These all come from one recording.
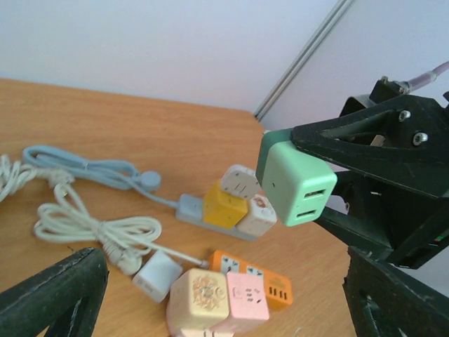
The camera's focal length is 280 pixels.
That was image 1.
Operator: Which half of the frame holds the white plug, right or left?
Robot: left
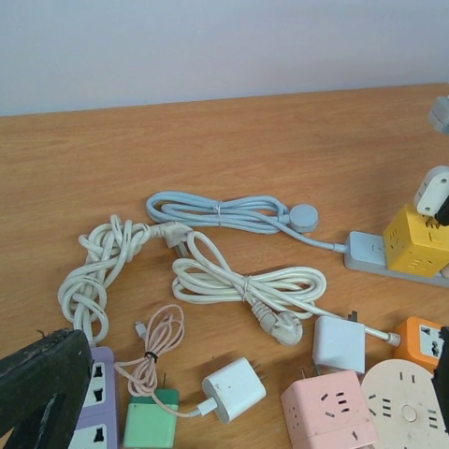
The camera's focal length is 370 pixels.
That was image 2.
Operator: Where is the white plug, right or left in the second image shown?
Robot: right
